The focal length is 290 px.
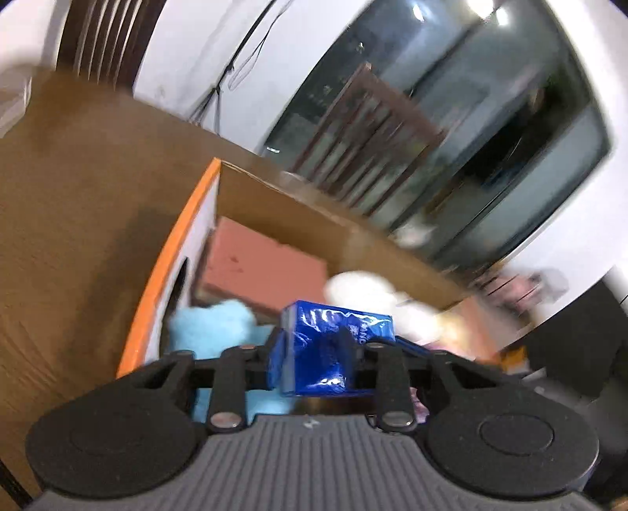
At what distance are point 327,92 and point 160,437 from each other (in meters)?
1.852

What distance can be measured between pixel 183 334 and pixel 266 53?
1.627 meters

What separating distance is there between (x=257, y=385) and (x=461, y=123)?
2101 millimetres

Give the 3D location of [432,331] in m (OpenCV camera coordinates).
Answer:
(0.124, 0.071, 0.281)

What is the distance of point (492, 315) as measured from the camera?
0.635m

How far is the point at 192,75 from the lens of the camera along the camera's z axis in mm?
1307

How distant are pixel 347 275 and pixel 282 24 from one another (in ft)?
5.068

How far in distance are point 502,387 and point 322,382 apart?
0.288 ft

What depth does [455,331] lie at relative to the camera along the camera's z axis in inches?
11.46

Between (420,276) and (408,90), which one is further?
(408,90)

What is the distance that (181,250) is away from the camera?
14.2cm

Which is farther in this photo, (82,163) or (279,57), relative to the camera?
(279,57)

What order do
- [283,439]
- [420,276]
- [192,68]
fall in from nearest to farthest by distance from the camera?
1. [283,439]
2. [420,276]
3. [192,68]

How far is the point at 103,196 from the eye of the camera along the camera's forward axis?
197 mm

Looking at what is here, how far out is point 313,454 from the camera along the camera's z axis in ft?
0.161

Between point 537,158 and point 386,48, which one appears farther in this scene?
point 537,158

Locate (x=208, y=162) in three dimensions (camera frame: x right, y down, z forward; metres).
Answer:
(-0.125, -0.120, 0.320)

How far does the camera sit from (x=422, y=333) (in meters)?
0.269

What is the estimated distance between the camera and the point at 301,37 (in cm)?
121.4

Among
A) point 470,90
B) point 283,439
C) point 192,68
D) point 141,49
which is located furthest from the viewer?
point 470,90

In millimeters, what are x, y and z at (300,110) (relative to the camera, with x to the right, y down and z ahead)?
(-80, -939, 1637)

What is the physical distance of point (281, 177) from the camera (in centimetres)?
40.7

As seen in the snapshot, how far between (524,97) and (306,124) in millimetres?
1569
